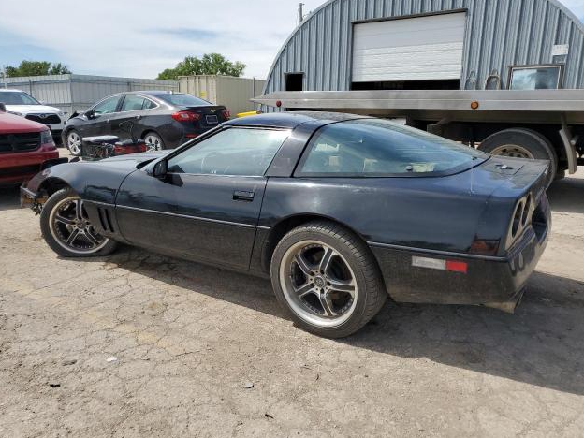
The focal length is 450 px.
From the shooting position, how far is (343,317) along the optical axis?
108 inches

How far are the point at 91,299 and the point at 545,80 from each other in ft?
37.0

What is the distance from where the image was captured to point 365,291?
8.51ft

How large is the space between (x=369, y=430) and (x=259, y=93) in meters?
31.5

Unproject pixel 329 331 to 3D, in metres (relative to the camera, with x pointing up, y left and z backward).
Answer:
(-0.69, -0.23, -2.79)

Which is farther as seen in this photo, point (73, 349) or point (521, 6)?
point (521, 6)

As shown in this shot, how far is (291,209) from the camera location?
110 inches

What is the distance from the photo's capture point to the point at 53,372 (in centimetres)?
247

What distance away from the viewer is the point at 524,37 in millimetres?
10799

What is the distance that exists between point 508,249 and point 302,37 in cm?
1351

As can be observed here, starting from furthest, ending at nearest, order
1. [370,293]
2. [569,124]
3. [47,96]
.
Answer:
[47,96] → [569,124] → [370,293]

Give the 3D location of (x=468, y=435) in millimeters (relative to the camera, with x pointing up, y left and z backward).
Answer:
(-957, -779, -1998)

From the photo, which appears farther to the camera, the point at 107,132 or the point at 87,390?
the point at 107,132

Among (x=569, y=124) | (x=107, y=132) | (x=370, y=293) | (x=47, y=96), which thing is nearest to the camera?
(x=370, y=293)

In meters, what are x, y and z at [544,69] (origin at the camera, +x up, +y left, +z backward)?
(3.54, -5.98, -10.72)

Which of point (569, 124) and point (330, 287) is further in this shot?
point (569, 124)

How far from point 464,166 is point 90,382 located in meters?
2.51

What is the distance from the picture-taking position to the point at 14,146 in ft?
20.7

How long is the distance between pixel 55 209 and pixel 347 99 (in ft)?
16.7

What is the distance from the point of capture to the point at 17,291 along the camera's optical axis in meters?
3.49

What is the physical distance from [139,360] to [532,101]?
19.4 ft

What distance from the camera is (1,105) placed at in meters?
8.37

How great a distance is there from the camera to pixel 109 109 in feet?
31.9
